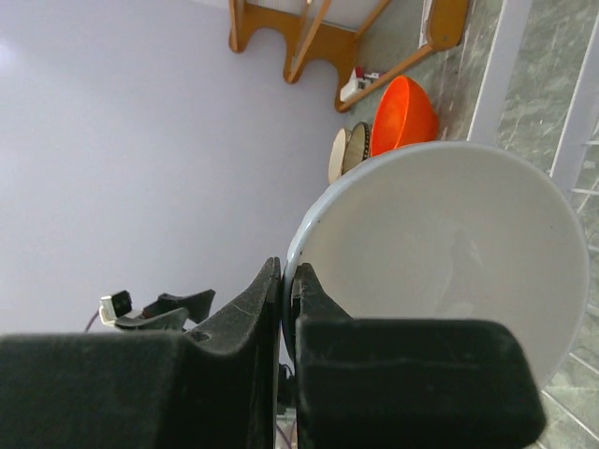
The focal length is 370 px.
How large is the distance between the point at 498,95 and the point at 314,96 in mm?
770

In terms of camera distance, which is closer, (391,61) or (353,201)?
(353,201)

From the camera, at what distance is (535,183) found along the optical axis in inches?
5.44

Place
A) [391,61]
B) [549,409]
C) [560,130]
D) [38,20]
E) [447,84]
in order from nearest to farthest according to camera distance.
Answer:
1. [549,409]
2. [560,130]
3. [447,84]
4. [391,61]
5. [38,20]

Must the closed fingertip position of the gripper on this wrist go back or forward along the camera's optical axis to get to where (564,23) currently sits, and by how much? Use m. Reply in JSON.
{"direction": "forward", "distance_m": 0.129}

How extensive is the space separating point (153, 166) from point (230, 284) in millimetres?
354

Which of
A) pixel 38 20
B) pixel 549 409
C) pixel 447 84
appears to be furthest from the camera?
pixel 38 20

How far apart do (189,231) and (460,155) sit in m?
0.862

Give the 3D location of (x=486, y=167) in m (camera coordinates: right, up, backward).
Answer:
(0.068, 0.020, -0.139)

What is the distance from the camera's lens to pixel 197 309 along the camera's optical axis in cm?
65.1

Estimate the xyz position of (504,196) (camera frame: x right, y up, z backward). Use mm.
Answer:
(79, 10, -145)

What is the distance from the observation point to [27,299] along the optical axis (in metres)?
0.889

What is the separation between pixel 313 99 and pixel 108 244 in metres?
0.617

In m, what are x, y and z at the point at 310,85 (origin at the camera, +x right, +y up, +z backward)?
(0.009, 0.335, -0.902)

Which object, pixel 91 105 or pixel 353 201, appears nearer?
pixel 353 201

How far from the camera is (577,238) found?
141 mm

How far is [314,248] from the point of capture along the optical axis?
15.1cm

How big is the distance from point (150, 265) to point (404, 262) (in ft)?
2.875

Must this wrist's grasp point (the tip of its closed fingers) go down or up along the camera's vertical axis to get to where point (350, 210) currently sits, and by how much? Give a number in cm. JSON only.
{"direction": "up", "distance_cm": 2.2}

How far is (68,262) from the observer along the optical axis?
2.920ft

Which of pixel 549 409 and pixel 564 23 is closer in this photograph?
pixel 549 409

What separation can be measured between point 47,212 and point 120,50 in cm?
41.7

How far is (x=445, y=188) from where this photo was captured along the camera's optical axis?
148mm

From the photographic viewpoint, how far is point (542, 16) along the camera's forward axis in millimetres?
302

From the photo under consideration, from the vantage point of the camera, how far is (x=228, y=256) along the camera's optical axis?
94.9 centimetres

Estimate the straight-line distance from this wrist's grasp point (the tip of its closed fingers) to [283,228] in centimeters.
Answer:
81.0

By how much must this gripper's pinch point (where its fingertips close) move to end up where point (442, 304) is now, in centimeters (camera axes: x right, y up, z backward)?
(6.6, -2.1, -2.0)
